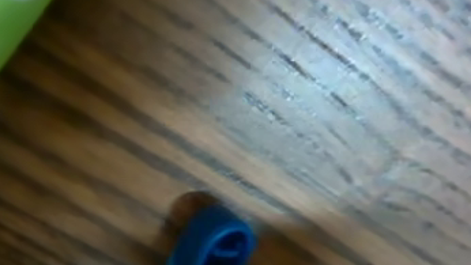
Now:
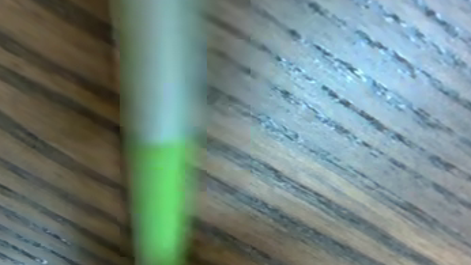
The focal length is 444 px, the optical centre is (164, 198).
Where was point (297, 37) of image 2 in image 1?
out of view
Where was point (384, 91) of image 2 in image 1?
out of view
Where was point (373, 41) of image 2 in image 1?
out of view
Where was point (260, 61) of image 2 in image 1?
out of view
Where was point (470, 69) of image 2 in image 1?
out of view
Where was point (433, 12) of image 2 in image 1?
out of view
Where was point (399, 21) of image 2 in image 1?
out of view
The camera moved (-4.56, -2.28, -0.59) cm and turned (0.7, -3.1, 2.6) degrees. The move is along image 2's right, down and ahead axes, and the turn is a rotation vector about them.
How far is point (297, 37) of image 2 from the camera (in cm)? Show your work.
In image 1: out of view, so can't triangulate
Depth by eye ≈ 7.5 cm
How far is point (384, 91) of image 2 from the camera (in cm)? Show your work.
In image 1: out of view, so can't triangulate
Depth by eye ≈ 7.7 cm
